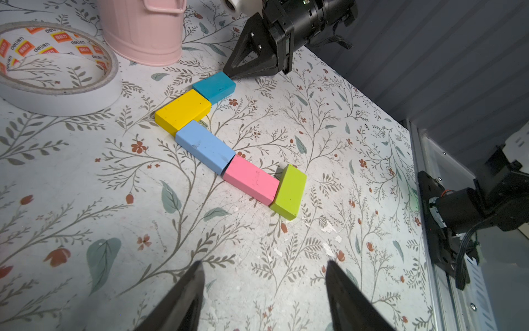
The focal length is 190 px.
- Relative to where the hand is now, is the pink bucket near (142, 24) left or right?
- Left, I think.
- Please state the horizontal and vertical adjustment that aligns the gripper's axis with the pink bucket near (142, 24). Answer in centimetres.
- It's 13.4 cm to the left and 12.5 cm up.
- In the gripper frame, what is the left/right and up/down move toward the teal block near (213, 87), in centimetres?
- The sideways and vertical offset from the gripper's axis to the teal block near (213, 87) is 6.8 cm to the left and 6.2 cm up.
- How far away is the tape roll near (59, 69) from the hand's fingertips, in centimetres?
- 27.0 cm, roughly.
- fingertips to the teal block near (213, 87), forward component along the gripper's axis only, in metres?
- It's 0.206 m.
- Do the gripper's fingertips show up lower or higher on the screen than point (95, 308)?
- In the 2D image, the gripper's fingertips appear higher than point (95, 308).
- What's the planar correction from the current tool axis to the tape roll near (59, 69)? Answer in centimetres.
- The in-plane displacement from the gripper axis to the tape roll near (59, 69) amounts to 20.9 cm to the left and 8.4 cm up.
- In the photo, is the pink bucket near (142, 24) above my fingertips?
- Yes.
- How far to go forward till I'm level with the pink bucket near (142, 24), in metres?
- Roughly 0.185 m ahead of the tips.
